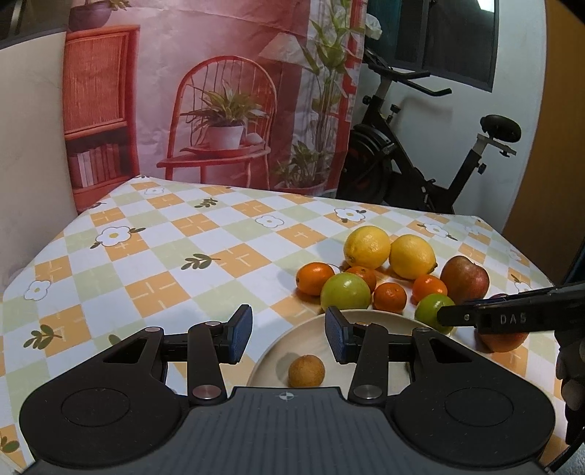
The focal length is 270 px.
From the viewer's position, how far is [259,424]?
49 mm

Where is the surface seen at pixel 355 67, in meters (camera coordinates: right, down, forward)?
(0.337, -0.888, 1.111)

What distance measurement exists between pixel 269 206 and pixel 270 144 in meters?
0.648

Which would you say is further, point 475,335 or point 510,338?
point 475,335

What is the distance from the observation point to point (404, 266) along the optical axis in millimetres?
317

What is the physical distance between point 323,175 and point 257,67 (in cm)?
65.2

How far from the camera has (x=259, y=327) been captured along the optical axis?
0.246 metres

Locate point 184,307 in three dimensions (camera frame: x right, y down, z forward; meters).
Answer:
(-0.102, 0.059, 0.253)

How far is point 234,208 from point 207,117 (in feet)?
1.722

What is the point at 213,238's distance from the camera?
0.365m

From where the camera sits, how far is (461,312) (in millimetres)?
192

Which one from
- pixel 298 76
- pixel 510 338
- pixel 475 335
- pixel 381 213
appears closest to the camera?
pixel 510 338

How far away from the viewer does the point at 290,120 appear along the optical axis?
1035mm

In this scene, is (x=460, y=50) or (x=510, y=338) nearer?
(x=510, y=338)

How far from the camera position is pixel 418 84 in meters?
1.258

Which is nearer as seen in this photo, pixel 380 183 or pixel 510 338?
pixel 510 338

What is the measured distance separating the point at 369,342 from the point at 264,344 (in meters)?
0.156

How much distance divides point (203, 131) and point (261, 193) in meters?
0.448

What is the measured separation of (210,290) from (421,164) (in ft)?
4.978

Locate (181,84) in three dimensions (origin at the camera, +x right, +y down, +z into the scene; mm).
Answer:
(-319, -490, 671)

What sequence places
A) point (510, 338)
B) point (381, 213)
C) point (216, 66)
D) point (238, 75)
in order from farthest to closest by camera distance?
1. point (238, 75)
2. point (216, 66)
3. point (381, 213)
4. point (510, 338)

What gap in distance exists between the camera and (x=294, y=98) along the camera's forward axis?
994 millimetres

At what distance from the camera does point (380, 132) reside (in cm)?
129.0
